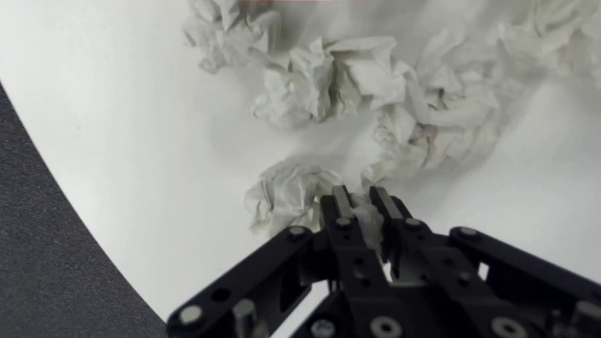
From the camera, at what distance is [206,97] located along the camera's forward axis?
0.17 m

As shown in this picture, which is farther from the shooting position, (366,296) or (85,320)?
(85,320)

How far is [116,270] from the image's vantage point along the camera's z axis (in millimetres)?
1426

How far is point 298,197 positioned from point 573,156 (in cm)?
14.6

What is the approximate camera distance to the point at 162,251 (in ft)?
0.79

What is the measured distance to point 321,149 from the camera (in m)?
0.18

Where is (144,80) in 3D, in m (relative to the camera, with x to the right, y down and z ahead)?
(-0.081, -0.047, 0.172)

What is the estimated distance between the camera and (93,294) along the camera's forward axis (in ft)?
5.05

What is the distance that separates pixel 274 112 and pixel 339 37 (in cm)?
4.6

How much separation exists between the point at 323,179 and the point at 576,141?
0.430ft

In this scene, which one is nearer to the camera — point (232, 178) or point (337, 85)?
point (337, 85)

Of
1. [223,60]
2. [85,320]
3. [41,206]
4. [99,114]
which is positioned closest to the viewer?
[223,60]

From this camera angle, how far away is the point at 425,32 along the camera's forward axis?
14.6 cm

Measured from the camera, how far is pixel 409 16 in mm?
143

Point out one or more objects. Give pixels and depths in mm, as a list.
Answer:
- paper ball [286, 194]: 169 mm

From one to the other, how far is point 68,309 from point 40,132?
1.90m

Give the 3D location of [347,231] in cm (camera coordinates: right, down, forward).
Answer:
(1.9, 2.3, 11.8)

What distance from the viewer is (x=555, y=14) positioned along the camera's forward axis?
0.420 feet
